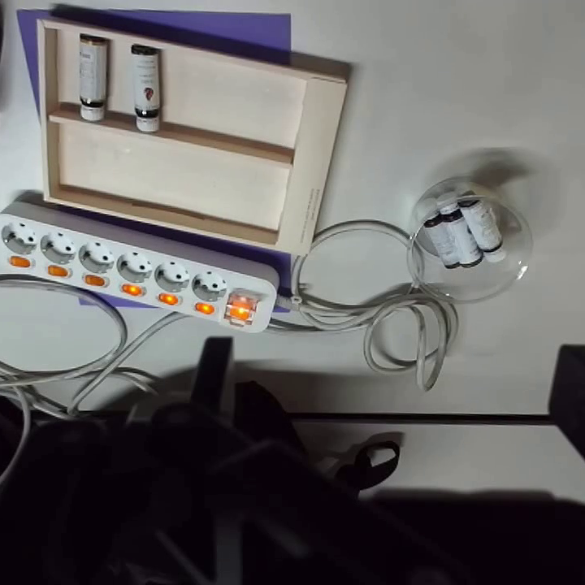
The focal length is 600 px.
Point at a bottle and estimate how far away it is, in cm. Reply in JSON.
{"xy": [92, 43], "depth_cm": 56.7}
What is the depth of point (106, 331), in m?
0.776
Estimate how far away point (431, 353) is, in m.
0.748
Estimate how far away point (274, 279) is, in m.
0.676
